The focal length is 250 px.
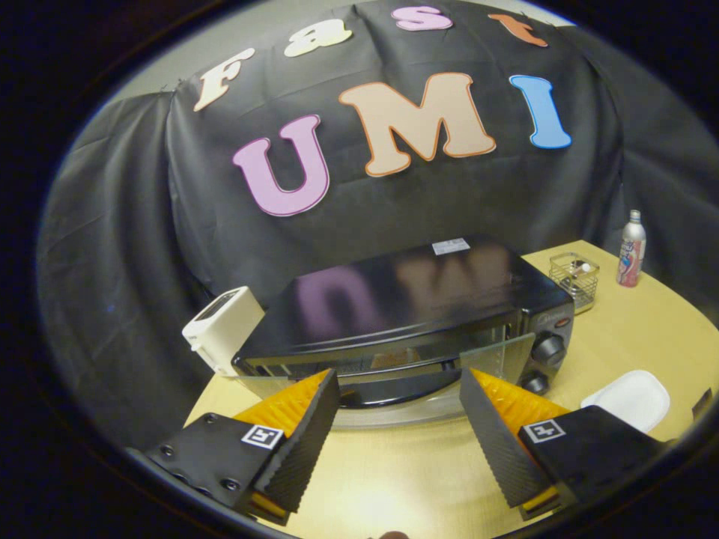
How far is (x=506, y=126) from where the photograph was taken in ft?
1.533

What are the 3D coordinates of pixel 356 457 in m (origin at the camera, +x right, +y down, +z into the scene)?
(-0.020, 0.294, 0.242)

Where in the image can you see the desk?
(666,329)

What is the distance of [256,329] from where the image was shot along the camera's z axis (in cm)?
26.4

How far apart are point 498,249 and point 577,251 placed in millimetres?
527

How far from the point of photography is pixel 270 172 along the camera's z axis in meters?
0.634

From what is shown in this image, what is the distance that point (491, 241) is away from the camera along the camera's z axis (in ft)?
1.017

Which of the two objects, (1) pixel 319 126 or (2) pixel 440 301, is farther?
(1) pixel 319 126

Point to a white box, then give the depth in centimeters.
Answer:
(222,329), 45.8 centimeters

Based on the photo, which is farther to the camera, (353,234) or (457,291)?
(353,234)

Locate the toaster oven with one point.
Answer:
(403, 314)

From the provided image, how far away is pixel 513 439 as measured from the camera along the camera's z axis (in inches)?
2.05

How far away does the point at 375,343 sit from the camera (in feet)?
0.602

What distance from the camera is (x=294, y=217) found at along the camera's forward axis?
0.688 m

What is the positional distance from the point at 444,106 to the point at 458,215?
36.0cm

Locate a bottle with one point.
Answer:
[630,249]

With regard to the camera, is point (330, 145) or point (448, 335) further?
point (330, 145)

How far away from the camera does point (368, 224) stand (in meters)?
0.669

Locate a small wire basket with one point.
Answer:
(574, 278)

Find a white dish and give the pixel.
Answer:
[632, 399]

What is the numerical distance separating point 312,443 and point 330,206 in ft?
2.126

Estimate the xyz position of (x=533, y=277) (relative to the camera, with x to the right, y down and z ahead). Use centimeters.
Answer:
(16.6, 0.7, 19.3)

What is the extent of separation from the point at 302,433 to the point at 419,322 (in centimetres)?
14.1
